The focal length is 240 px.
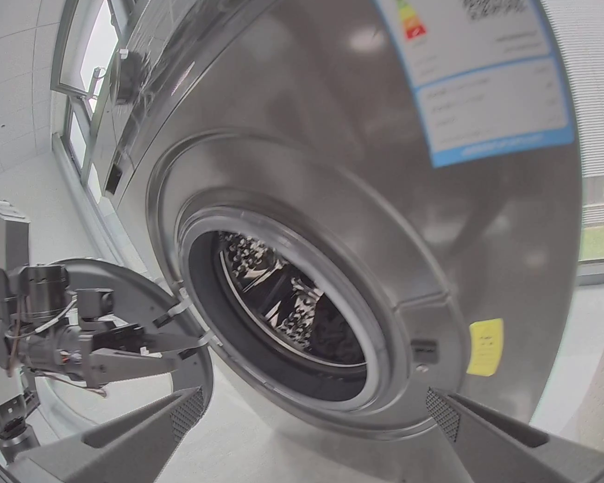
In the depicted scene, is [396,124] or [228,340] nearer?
[396,124]

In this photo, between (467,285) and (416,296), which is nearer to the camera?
(467,285)

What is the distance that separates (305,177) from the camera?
15.5 centimetres

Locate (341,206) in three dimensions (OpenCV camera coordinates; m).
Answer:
(0.024, -0.022, 0.151)

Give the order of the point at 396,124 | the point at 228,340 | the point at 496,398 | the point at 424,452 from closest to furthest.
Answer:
the point at 396,124 < the point at 496,398 < the point at 424,452 < the point at 228,340

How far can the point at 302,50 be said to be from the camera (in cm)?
11.2

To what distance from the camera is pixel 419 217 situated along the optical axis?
0.404 ft

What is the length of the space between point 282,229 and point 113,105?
28.3cm

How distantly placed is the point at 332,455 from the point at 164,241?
579 mm

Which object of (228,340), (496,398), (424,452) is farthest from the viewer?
(228,340)

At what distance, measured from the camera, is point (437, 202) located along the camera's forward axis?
114mm

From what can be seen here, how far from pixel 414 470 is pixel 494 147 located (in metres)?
0.465

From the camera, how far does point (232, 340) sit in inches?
15.70

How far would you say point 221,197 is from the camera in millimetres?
215

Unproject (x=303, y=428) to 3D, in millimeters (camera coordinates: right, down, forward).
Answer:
(2, 390, 417)

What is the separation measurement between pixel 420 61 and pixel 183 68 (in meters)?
0.163

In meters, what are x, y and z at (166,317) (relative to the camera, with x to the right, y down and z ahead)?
(-0.238, 0.127, 0.374)

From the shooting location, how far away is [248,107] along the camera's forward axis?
0.483ft

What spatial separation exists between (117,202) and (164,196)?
0.195 m

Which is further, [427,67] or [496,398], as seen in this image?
[496,398]

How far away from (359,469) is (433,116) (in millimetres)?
664

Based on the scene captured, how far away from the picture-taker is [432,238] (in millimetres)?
124

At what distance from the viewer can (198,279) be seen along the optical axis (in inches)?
13.79
